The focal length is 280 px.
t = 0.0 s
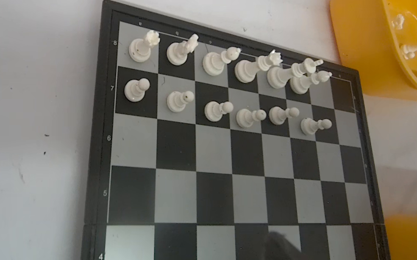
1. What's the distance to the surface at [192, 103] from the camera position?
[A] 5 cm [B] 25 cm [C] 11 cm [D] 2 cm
B
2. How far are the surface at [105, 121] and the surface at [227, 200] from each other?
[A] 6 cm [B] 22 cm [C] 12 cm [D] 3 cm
C
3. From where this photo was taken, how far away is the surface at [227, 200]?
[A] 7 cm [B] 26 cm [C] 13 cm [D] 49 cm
B
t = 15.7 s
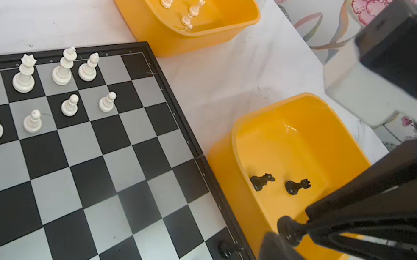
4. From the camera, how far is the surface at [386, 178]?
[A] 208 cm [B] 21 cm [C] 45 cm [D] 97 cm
B
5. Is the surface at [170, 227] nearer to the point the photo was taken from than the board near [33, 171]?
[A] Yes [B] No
B
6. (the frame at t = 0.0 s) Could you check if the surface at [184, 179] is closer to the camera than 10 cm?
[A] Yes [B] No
B
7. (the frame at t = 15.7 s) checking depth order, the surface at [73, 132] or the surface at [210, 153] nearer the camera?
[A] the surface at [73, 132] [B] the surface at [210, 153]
A
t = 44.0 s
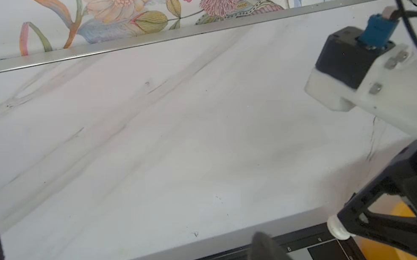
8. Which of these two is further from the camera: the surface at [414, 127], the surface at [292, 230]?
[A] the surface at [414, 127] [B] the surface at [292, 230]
B
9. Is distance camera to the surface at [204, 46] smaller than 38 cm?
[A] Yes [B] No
B
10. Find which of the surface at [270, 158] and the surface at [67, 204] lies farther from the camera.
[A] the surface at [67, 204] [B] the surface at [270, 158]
B
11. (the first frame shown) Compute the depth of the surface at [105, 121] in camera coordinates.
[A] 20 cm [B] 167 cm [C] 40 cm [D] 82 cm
A
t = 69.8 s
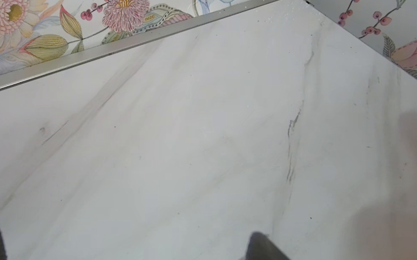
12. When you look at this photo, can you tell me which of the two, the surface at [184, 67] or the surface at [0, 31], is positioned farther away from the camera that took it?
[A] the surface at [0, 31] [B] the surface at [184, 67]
B
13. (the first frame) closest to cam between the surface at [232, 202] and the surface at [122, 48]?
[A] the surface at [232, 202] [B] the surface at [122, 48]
B
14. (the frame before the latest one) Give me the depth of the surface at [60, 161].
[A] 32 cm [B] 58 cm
A
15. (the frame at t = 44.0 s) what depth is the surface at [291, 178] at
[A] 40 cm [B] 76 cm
A
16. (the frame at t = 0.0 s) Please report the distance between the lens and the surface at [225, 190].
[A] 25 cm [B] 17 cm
A
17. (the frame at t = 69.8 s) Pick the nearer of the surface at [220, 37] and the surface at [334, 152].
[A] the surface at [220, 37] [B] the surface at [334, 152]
B
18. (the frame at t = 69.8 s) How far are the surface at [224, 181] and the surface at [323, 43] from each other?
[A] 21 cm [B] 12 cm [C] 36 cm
C
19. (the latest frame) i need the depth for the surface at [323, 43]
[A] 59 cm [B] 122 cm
A
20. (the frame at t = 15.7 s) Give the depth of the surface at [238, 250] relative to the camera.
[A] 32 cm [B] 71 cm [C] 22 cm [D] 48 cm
A
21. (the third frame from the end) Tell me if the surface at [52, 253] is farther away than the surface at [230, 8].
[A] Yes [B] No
B
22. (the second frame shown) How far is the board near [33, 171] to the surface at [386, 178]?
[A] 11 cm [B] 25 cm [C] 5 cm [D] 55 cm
B
